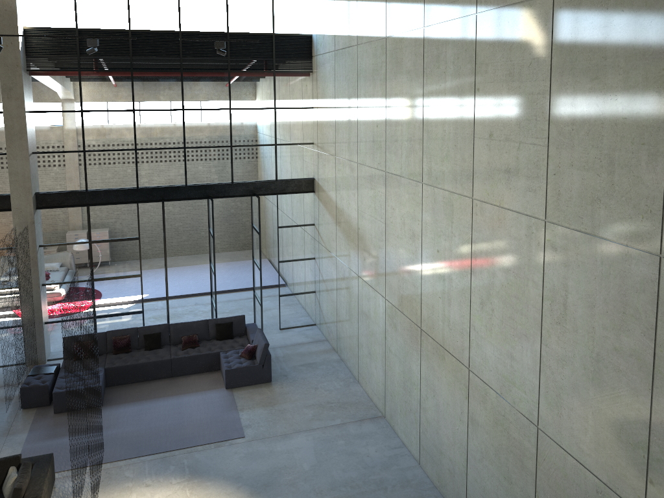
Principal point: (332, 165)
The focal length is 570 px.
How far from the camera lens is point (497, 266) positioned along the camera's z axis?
6.76m

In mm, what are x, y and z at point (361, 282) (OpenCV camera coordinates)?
(586, 2314, 11298)

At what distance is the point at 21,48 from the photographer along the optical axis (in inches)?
459

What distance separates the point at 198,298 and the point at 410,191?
9.98 metres

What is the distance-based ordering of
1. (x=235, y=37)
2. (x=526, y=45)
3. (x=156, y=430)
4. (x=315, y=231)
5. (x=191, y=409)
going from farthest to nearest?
(x=315, y=231) > (x=235, y=37) > (x=191, y=409) > (x=156, y=430) > (x=526, y=45)

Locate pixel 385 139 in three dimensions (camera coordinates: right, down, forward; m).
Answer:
(0.92, -0.45, 9.82)

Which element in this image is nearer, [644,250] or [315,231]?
[644,250]

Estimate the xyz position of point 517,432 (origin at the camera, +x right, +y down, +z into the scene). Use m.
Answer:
(2.13, 3.06, 6.52)

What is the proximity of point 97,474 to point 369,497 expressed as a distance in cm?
404

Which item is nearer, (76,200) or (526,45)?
(526,45)

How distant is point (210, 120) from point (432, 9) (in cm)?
696

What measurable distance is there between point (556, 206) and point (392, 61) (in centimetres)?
442

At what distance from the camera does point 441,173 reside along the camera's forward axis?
7.95m

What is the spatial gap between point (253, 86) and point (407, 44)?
5652mm

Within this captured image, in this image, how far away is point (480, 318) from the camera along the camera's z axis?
7173 mm

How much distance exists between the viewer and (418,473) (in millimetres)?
8906

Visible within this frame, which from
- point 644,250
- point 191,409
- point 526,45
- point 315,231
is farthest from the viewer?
point 315,231

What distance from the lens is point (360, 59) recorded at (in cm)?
1078

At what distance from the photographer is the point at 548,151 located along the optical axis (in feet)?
19.0

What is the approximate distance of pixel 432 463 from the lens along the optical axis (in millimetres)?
8654

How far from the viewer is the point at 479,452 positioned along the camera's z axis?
734cm

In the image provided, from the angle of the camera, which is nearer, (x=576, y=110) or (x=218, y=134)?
(x=576, y=110)

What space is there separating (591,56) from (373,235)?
239 inches
